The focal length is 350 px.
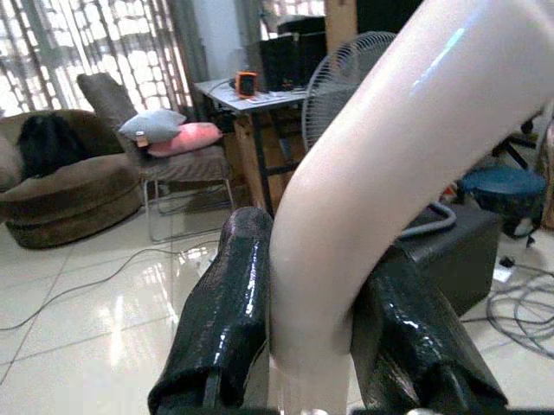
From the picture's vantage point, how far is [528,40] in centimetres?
7.8

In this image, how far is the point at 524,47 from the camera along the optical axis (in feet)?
0.258

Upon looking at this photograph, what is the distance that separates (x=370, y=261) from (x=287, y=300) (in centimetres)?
1.9

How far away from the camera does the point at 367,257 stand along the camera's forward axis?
6.4 centimetres

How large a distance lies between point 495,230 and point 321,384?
1044 millimetres

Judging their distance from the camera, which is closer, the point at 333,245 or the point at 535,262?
the point at 333,245

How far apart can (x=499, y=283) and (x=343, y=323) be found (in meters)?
1.232

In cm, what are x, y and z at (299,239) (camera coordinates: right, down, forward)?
(0.4, 0.7, 6.6)

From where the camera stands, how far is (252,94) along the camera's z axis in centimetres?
112.8

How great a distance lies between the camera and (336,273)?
6.6 cm

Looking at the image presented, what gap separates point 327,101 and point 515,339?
2.591ft

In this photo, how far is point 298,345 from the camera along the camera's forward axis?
0.077 m

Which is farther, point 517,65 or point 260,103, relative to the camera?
point 260,103

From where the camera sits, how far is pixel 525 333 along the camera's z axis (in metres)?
0.928

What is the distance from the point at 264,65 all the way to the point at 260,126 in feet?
0.702

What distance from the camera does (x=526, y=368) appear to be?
84.8 centimetres

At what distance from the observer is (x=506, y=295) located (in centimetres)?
104.9

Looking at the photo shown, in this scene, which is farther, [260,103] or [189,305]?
[260,103]

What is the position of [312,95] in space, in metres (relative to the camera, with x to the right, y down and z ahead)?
(0.077, -0.240, 0.783)

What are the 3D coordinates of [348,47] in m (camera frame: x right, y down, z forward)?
(0.159, -0.349, 0.787)

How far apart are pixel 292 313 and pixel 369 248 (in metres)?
0.022
